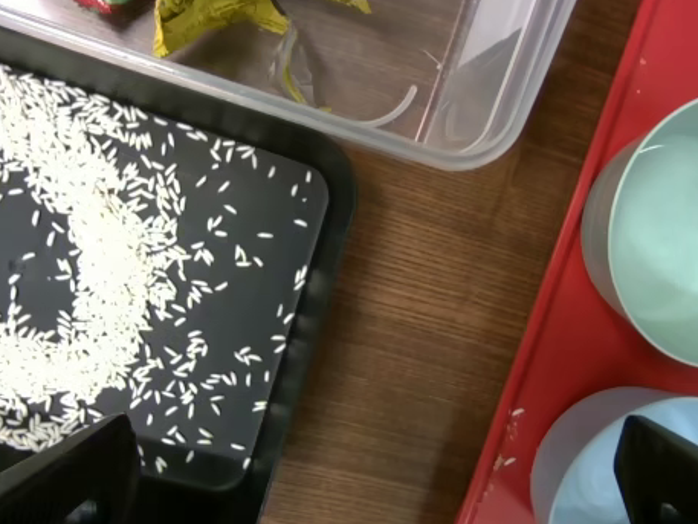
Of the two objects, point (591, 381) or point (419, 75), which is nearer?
point (419, 75)

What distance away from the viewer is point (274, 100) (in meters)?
0.137

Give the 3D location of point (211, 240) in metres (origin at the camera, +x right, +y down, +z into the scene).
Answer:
(-0.062, -0.010, 0.230)

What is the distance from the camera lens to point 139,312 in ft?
0.760

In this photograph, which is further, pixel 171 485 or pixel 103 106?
pixel 171 485

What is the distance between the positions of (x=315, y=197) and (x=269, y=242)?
0.029 metres

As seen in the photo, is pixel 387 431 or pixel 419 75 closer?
pixel 419 75

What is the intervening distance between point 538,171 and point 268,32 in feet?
0.467

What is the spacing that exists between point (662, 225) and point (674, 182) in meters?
0.022

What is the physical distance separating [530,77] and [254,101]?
76 millimetres

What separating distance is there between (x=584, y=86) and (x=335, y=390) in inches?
7.62

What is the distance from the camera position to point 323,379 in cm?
24.4

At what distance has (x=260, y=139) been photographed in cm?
22.5

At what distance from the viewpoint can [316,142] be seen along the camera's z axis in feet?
0.730

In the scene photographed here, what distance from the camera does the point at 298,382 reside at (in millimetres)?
235

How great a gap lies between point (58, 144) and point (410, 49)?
6.32 inches

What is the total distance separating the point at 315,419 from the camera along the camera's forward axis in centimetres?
24.6

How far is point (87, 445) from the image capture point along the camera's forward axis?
0.083 m

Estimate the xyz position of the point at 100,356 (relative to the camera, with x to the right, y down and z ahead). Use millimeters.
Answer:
(-113, 43, 233)

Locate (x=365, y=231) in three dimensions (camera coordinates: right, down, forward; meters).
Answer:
(0.008, -0.015, 0.238)

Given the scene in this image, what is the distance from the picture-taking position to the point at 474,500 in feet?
0.828
